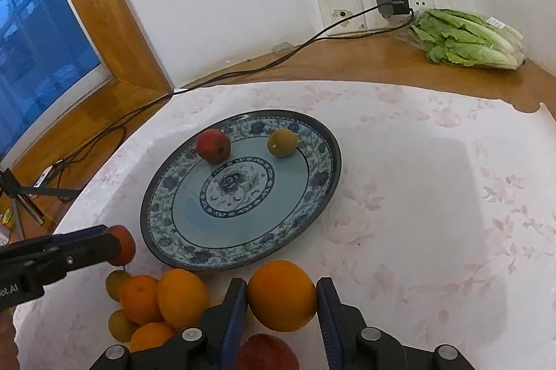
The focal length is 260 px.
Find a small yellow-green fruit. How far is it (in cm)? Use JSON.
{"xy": [282, 142], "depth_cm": 20.7}
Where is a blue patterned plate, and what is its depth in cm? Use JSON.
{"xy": [317, 197], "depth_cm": 17.9}
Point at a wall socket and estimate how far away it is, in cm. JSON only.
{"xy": [342, 12], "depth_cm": 38.3}
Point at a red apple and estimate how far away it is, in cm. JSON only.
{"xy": [214, 146], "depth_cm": 22.2}
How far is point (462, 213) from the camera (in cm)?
15.0
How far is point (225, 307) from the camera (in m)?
0.095
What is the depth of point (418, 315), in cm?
12.5
